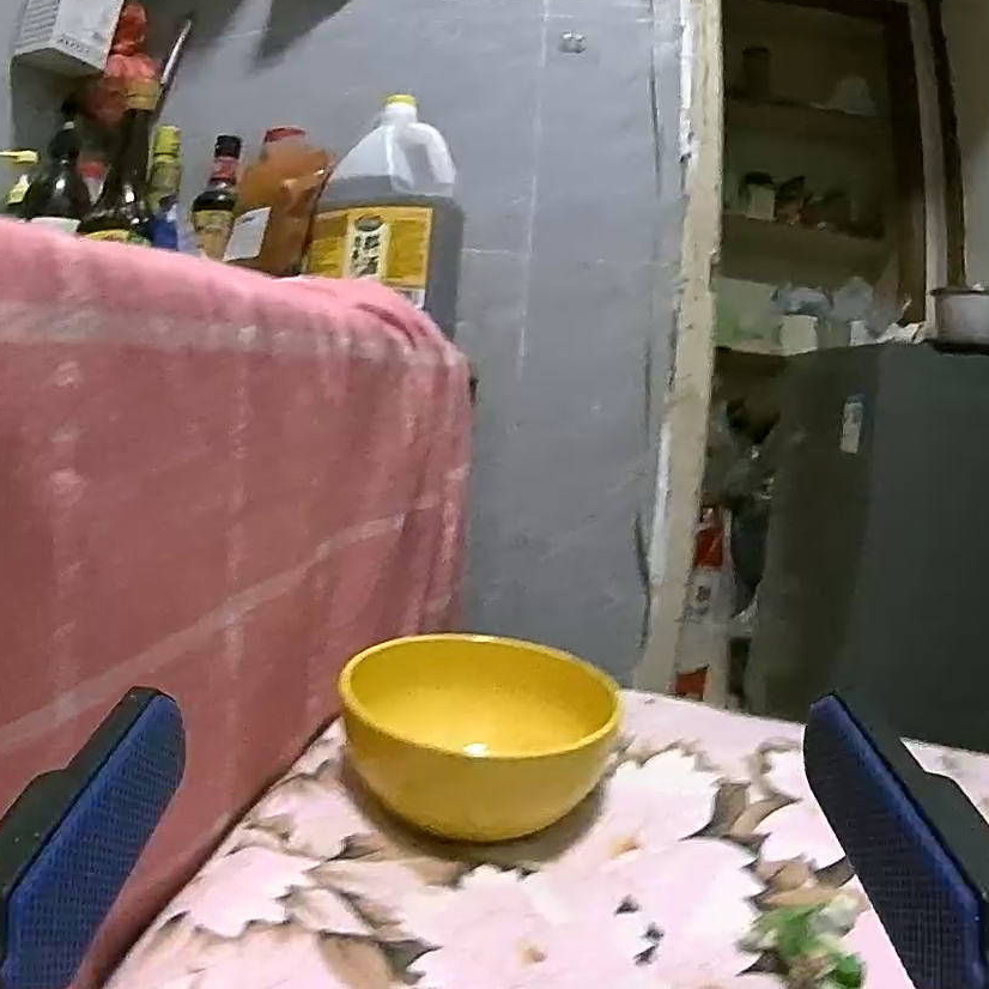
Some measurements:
Find the distance between the doorway @ [984, 84] and the camera.
Approximately 135.5 centimeters

open gripper how much for the yellow bowl @ [519, 760]?
Approximately 11.9 centimeters

How much distance separates the camera from the yellow bowl @ [519, 760]?
Approximately 28.7 centimeters

If I drew a straight line from the yellow bowl @ [519, 760] to the doorway @ [984, 84], how long would it be?
Approximately 200.8 centimeters

